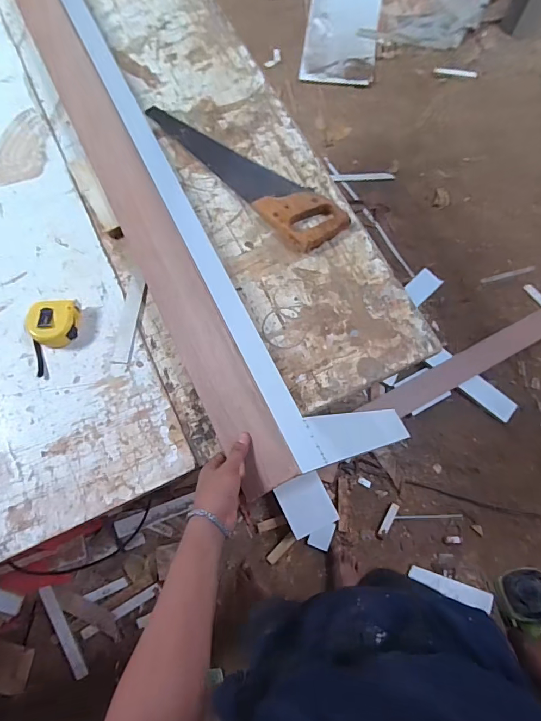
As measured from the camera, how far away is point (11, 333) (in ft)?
2.390

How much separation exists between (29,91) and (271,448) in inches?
35.95

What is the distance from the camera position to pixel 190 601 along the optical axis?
415 mm

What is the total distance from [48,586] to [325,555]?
89.3 cm

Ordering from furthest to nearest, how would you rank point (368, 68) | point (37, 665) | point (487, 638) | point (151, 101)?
point (368, 68) → point (37, 665) → point (151, 101) → point (487, 638)

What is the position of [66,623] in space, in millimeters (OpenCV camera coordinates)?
(-662, 853, 1276)

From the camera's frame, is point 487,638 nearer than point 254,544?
Yes

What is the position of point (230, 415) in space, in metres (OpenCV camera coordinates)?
(-0.059, 0.083, 0.609)

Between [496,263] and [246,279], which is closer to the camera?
[246,279]

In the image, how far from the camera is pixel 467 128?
2.131m

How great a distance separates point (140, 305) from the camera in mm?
739

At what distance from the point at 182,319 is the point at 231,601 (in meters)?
1.021

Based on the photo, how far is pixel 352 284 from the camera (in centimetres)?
75.0

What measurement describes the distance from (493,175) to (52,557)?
7.689ft

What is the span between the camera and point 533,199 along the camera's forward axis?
76.07 inches

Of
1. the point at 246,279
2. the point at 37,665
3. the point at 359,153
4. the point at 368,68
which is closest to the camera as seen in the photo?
the point at 246,279

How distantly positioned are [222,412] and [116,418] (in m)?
0.181

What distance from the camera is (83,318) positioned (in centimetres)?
72.6

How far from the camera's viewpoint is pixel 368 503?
1.369m

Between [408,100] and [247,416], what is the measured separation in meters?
2.014

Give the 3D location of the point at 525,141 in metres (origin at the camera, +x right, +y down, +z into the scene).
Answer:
(1.138, -0.963, 2.017)

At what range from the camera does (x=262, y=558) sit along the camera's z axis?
1304mm

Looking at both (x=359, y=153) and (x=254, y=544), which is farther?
(x=359, y=153)
